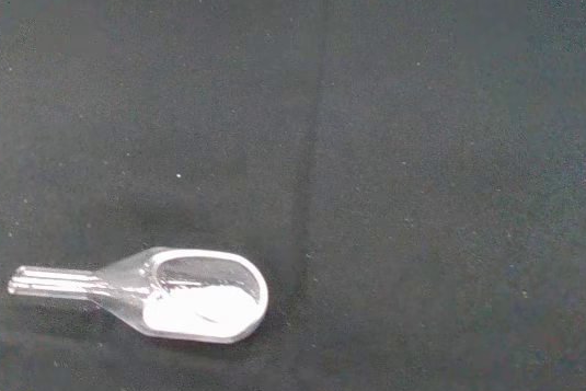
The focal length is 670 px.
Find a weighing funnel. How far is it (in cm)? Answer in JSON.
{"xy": [171, 297], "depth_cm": 26.8}
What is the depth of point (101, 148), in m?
0.341
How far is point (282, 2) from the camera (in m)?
0.415
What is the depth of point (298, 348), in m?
0.268
